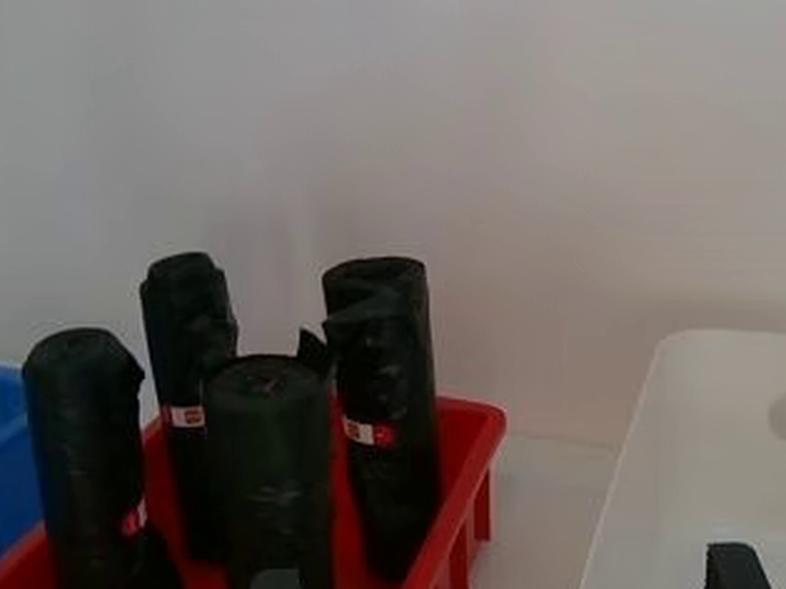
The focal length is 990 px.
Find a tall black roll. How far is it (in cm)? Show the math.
Position in the image: (268, 403)
Endpoints: (228, 546), (333, 542)
Size in pixels = sqrt((333 - 228)^2 + (546 - 542)^2) = 105 px
Physical size: about 3.8 cm
Distance from the camera = focal length * physical size / size in pixels = 990 * 3.8 / 105 = 35.8 cm
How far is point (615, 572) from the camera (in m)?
0.38
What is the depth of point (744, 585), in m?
0.15
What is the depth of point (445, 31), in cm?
54.8
